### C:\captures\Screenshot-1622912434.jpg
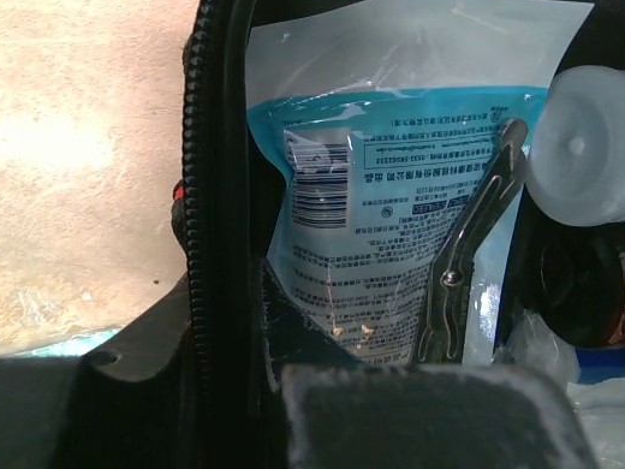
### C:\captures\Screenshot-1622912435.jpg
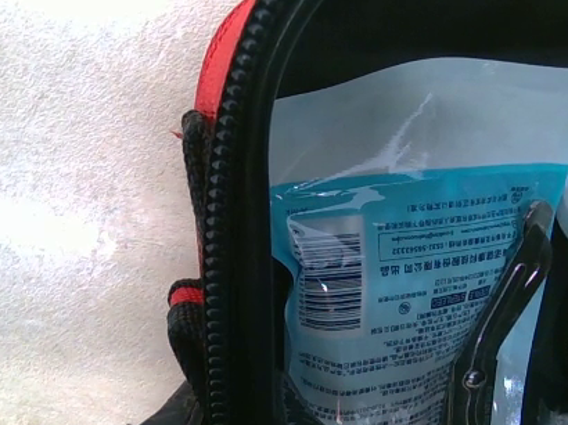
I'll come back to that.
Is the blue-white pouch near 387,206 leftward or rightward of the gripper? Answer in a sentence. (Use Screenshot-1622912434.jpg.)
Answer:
In the photo, the blue-white pouch near 387,206 is found to the right of the gripper.
